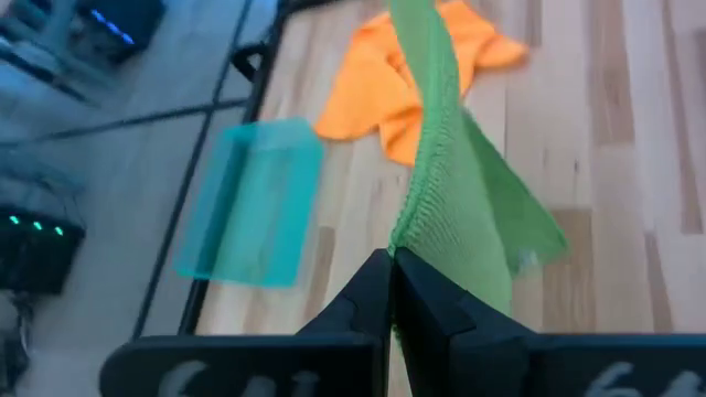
* **point (663, 114) camera distance (feet):** 1.3
* **point (72, 288) observed depth (feet):** 7.1
* **depth of point (95, 81) (feet):** 10.1
